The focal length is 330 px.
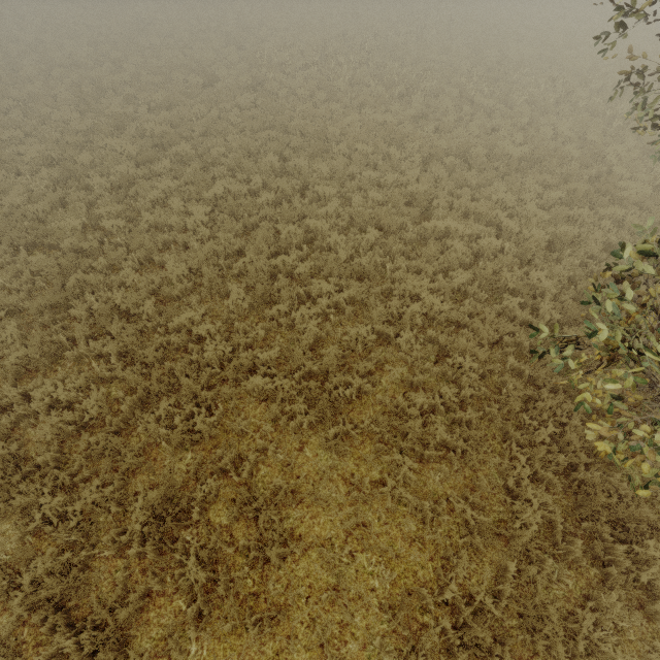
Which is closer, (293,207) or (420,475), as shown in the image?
(420,475)

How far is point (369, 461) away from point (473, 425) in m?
1.92

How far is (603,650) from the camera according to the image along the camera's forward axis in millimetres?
3971

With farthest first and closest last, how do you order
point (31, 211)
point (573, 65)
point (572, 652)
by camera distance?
point (573, 65) → point (31, 211) → point (572, 652)

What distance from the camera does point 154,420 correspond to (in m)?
5.85

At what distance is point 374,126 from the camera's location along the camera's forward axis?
12750mm

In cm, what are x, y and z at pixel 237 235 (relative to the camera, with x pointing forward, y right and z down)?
(923, -258, -264)

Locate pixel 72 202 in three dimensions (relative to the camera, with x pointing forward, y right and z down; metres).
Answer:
(9.91, -7.73, -3.83)

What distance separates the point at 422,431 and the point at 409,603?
2.43m

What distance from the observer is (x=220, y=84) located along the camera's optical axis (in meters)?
15.5

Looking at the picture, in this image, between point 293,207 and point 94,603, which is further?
point 293,207

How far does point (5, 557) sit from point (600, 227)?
1467 centimetres

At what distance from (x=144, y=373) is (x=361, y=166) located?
357 inches

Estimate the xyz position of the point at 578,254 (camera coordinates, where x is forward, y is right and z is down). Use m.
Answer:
(8.47, 6.36, -1.95)

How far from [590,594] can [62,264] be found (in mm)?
11577

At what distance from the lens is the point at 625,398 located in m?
3.69

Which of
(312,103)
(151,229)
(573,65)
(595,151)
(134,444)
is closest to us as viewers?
(134,444)

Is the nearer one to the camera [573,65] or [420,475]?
[420,475]

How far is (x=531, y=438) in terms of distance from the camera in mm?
5730

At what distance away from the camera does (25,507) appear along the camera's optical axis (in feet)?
16.3

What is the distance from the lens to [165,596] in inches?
179

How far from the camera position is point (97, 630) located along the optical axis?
4.18 m
